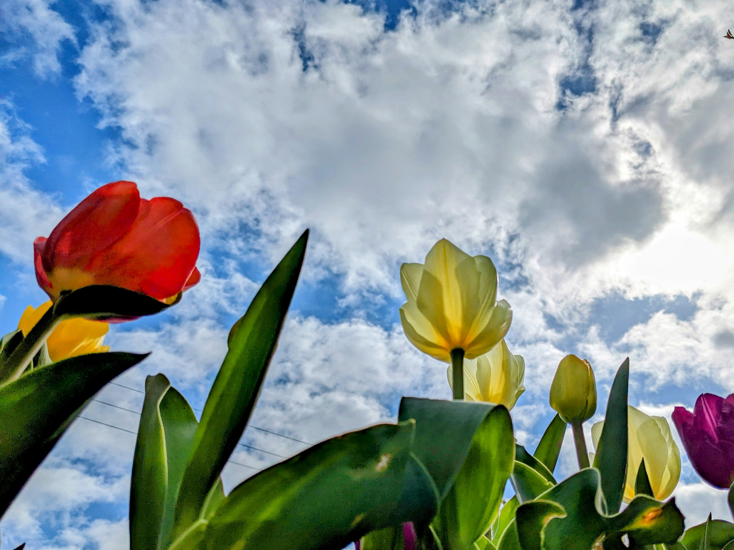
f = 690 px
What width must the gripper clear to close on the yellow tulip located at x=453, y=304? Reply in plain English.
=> It's about 5.8 cm across.
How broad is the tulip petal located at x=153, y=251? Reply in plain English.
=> Roughly 4.4 cm.
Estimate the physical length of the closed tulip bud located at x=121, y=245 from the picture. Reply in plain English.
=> Around 6.8 cm, longest side.
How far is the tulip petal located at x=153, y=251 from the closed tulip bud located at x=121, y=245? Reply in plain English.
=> 1.3 cm or so.
